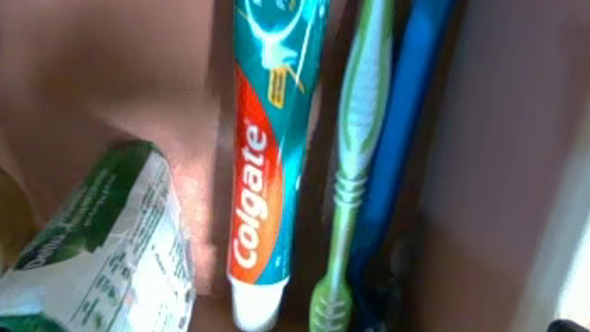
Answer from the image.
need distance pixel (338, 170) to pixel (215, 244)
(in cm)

approx 5.6 centimeters

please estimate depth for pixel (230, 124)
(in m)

I'd estimate 0.178 meters.

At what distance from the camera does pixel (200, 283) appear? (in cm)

Somewhere near 20.4 centimeters.

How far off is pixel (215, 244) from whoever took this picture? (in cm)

I'd estimate 19.7 centimeters.

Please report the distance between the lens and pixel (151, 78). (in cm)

It's roughly 17.3 centimeters from the lens.

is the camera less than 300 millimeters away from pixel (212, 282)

Yes.

